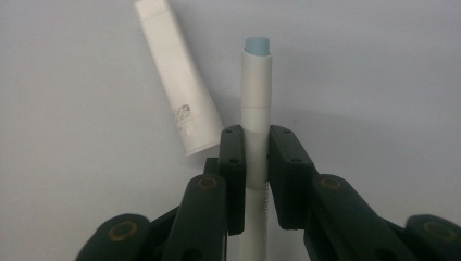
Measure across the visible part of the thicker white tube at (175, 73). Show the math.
Physical size ~ 1.9 cm
Opposite edges: (161, 79), (195, 67)
Apparent size = sqrt((195 - 161)**2 + (79 - 67)**2) = 36 px
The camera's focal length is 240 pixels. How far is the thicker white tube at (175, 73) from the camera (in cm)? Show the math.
Depth = focal length * physical size / apparent size = 240 * 1.9 / 36 = 12.7 cm
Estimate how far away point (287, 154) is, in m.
0.070
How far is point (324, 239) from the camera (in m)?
0.060
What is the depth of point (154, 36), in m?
0.125
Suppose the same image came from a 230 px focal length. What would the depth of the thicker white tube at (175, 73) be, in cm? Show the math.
Depth = focal length * physical size / apparent size = 230 * 1.9 / 36 = 12.1 cm
